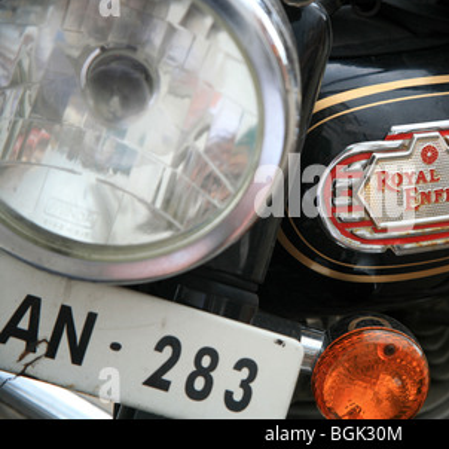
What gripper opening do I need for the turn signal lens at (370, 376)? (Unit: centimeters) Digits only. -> 7.4
